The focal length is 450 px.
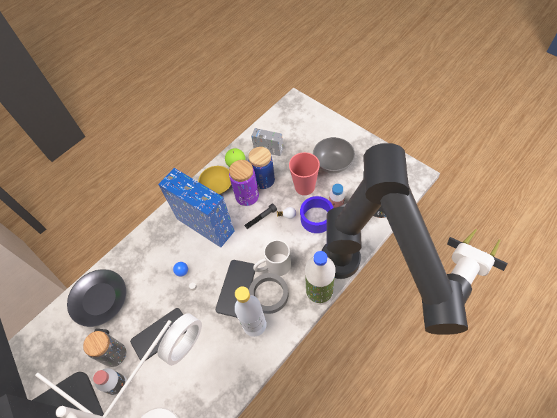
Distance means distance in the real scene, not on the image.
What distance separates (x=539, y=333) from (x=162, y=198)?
1.934m

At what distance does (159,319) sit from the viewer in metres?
1.150

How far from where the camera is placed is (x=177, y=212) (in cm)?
124.3

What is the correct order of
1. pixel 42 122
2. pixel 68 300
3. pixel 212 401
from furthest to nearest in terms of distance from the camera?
pixel 42 122
pixel 68 300
pixel 212 401

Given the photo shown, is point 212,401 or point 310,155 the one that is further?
point 310,155

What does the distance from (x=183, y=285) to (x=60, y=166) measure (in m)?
1.797

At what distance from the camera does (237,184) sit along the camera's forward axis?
121.4cm

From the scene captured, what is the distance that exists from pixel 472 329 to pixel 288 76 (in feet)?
5.950

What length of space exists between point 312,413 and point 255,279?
98.0cm

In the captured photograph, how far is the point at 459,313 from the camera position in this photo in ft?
2.779

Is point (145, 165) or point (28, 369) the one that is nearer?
point (28, 369)

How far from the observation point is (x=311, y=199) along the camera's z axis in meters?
1.253

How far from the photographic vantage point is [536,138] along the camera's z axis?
248.6cm

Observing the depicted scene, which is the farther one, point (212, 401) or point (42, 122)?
point (42, 122)

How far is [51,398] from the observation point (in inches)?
42.04

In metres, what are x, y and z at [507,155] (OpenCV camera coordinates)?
(1.249, -0.294, 2.443)

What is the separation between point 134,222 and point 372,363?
139.0 centimetres

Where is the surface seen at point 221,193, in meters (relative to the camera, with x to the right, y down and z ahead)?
(-0.167, -0.046, 1.306)

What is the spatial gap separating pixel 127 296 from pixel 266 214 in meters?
0.434

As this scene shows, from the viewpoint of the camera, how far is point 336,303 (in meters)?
2.090

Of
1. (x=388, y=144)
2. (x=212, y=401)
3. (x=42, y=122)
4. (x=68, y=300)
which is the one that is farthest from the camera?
(x=42, y=122)

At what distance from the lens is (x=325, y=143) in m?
1.368

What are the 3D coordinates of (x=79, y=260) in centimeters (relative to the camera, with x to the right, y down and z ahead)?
(-102.0, 26.5, 229.4)
